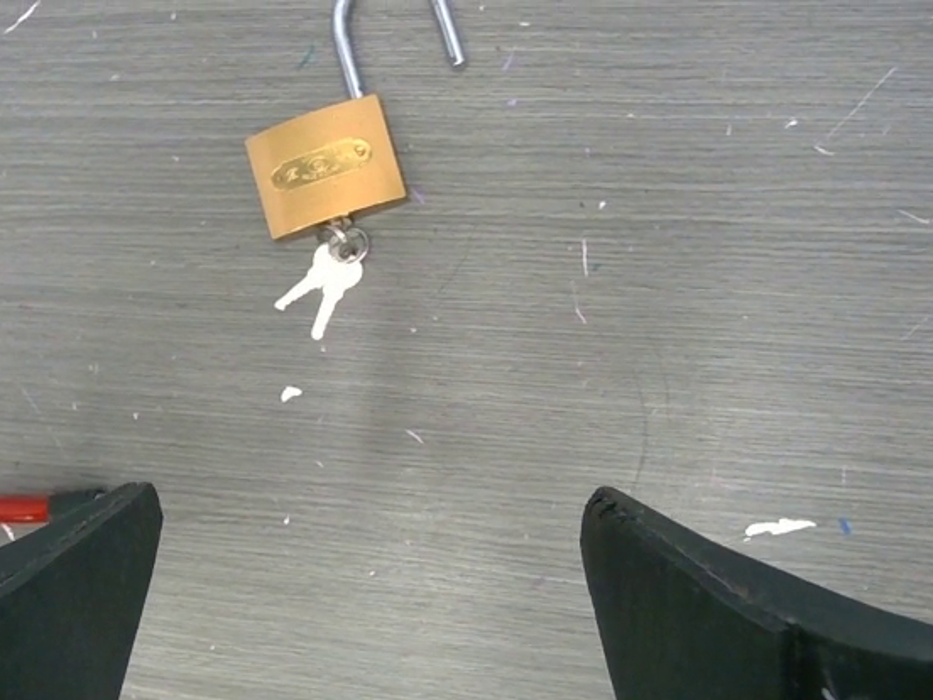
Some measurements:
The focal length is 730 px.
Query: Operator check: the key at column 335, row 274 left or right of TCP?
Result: left
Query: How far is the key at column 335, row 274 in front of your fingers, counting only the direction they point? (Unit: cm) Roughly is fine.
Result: 20 centimetres
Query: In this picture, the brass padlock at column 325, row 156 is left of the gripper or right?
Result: left
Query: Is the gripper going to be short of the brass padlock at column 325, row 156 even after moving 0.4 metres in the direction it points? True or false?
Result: false
